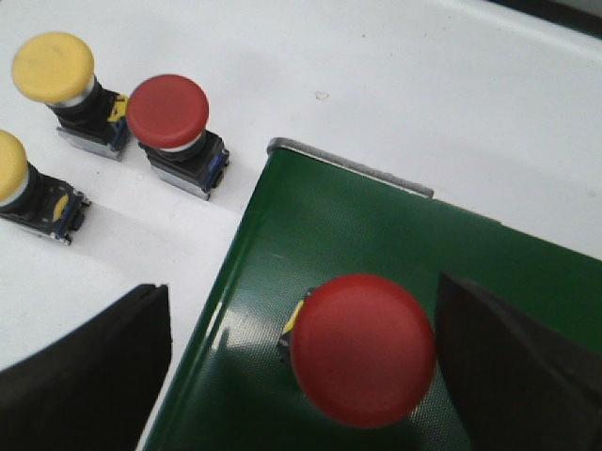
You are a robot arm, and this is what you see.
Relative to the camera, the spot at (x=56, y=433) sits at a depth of 6.9 cm.
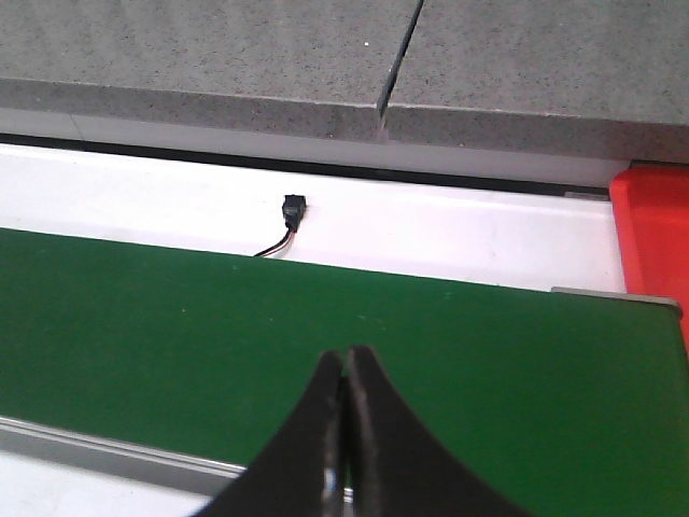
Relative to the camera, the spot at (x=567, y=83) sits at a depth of 46.7 cm.
